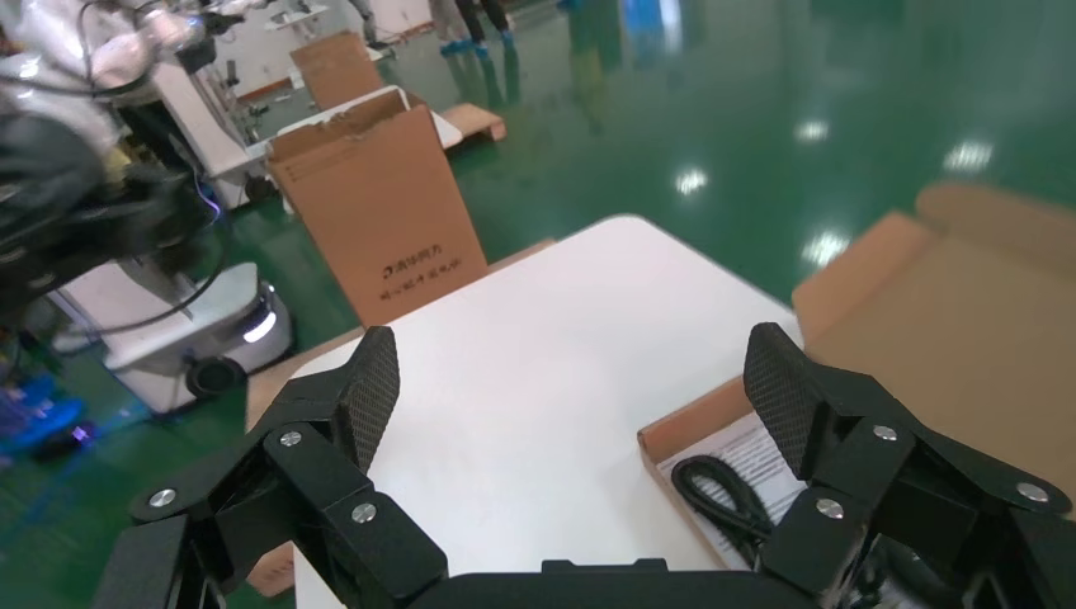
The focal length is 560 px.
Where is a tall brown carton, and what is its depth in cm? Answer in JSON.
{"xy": [382, 203], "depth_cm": 153.1}
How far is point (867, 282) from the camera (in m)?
0.497
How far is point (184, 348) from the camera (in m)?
2.090
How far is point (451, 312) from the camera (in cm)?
82.0
